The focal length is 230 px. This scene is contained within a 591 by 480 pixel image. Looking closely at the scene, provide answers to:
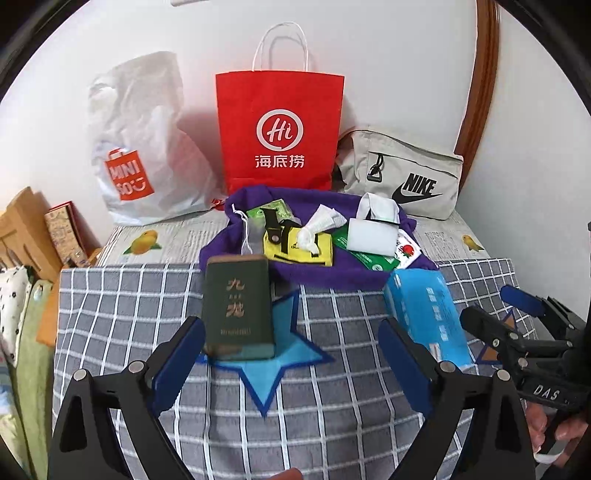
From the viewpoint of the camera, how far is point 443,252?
409 mm

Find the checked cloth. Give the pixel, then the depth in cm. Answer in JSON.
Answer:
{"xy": [332, 369], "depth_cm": 24.9}

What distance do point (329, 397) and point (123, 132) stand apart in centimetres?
47.0

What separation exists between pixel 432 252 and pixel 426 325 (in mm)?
240

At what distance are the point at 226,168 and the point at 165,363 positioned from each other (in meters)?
0.428

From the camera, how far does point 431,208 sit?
462 millimetres

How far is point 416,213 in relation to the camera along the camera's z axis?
0.477 meters

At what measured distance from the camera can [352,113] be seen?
0.468 m

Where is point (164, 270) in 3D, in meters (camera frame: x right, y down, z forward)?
(-0.194, 0.022, 0.309)

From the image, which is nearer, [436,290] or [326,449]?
[326,449]

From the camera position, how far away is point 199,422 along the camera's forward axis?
183 mm

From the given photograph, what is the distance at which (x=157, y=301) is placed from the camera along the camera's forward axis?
0.285 m

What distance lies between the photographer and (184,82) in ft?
1.133

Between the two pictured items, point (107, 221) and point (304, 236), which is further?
point (107, 221)

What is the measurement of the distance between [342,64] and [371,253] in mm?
436

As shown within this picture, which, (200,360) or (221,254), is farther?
(221,254)

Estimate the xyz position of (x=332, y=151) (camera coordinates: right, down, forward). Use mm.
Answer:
(80, -207, 411)

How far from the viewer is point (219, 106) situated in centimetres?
32.6
